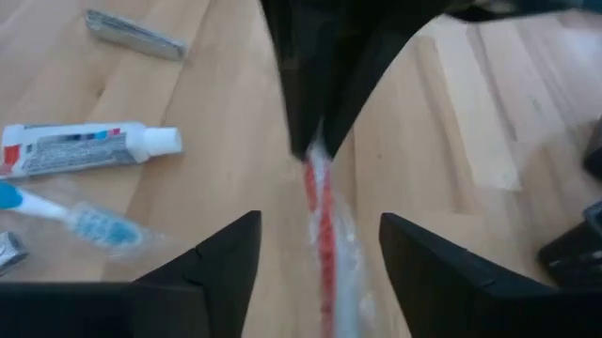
The white toothpaste tube at [44, 148]: still ahead of the fingertips after they advance 3 centimetres in the direction they face? (yes/no) yes
Should the hand be moved left or right to match up with the white toothpaste tube at [44, 148]? left
Measure how far the white toothpaste tube at [44, 148] sits above or below the gripper's centerline in the wrist view. 0.6 centimetres up
